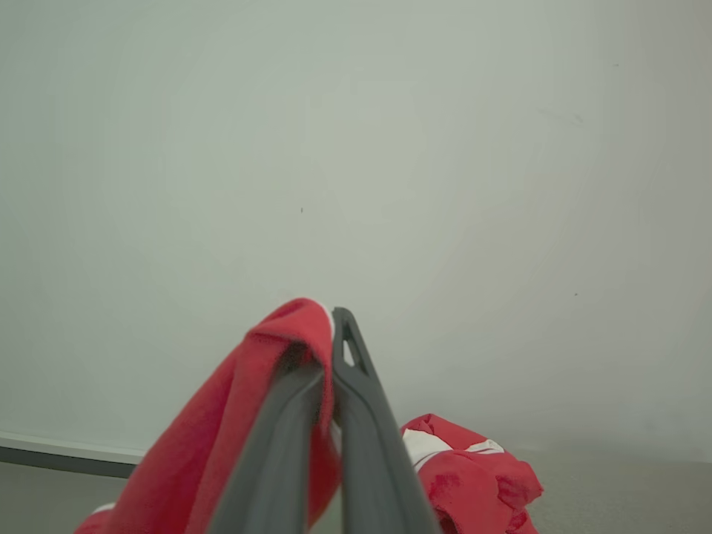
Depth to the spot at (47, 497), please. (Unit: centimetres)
58.8 cm or so.
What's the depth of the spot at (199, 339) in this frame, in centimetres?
62.5 cm or so.
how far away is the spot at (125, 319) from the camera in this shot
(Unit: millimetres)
The spot at (125, 319) sits about 601 mm away.
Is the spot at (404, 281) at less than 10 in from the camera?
no
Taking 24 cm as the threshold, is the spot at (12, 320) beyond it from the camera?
yes
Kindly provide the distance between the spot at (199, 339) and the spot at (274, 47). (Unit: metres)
It comes to 0.488 m.
